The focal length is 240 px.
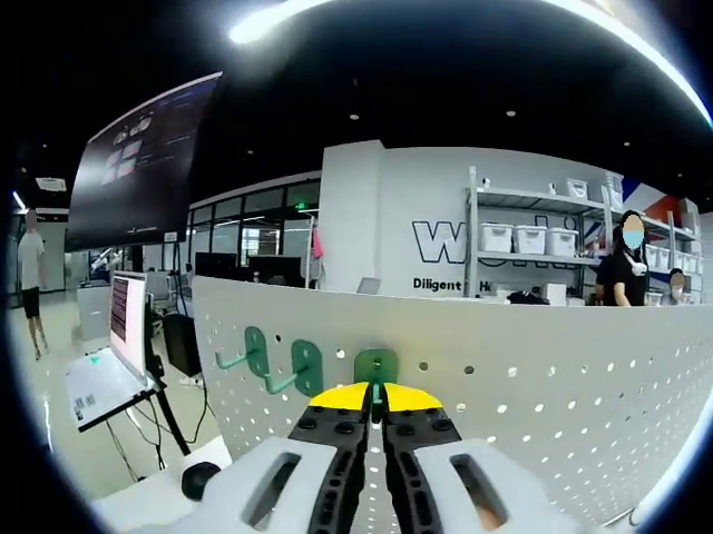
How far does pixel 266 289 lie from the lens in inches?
6.21

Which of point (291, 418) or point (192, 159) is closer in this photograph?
point (291, 418)

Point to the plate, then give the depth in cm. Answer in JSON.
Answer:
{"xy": [535, 377], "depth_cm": 9.9}

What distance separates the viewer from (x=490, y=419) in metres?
0.108

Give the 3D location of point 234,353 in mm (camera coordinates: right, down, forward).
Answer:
(-122, 73, 178)

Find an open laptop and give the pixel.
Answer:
[106,377]

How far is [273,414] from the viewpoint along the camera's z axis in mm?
166

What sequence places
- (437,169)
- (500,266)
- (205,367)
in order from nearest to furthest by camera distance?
(205,367) → (500,266) → (437,169)

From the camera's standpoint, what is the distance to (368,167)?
2.588 meters

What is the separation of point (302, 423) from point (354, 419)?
0.059ft

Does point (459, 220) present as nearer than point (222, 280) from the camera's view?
No

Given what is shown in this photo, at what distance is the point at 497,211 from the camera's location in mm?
2285

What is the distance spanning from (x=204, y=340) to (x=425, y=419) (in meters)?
0.236

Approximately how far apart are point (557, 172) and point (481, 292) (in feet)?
6.036

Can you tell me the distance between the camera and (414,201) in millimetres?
2612

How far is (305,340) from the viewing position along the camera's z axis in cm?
14.7

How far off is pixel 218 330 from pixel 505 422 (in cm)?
24.2

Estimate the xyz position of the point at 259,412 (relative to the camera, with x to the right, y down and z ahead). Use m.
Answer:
(-0.104, 0.130, 0.174)

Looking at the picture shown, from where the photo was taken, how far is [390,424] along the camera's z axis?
6.8 centimetres
